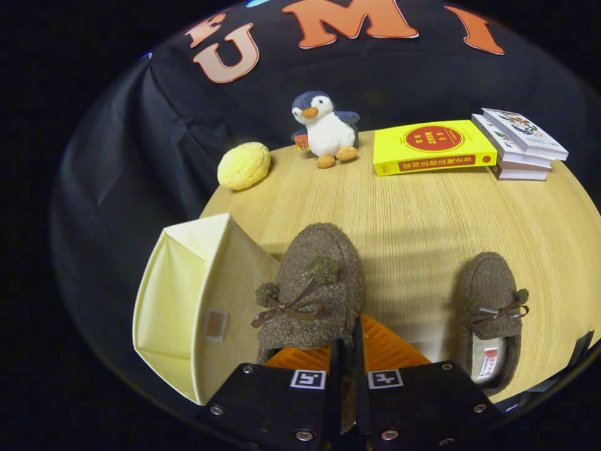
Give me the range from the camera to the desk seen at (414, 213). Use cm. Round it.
About 31 cm.
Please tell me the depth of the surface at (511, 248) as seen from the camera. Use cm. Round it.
The camera is 19 cm from the surface at (511, 248).
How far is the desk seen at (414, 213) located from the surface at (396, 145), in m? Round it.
Close to 0.19 m.
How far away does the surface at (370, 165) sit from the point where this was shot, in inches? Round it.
The camera is 17 in from the surface at (370, 165).
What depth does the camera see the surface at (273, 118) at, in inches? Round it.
Its depth is about 29 in.
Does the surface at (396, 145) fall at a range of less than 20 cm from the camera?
no
